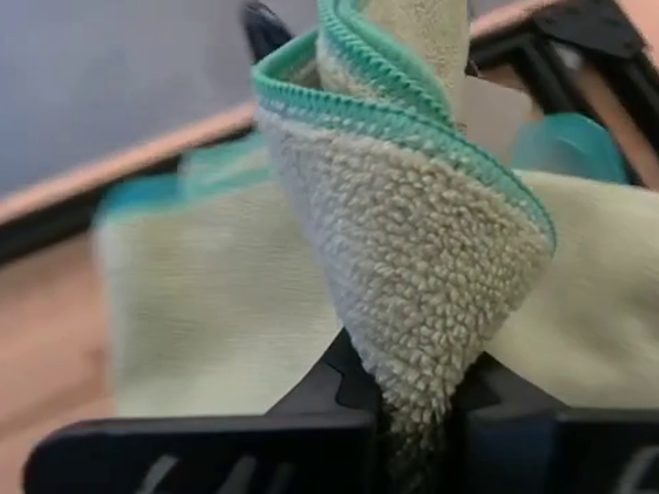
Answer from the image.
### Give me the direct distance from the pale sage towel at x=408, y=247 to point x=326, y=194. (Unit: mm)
16

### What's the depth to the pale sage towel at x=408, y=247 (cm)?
7.2

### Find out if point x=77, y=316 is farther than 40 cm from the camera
no

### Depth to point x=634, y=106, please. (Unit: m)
0.289

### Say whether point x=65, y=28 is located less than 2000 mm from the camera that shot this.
yes

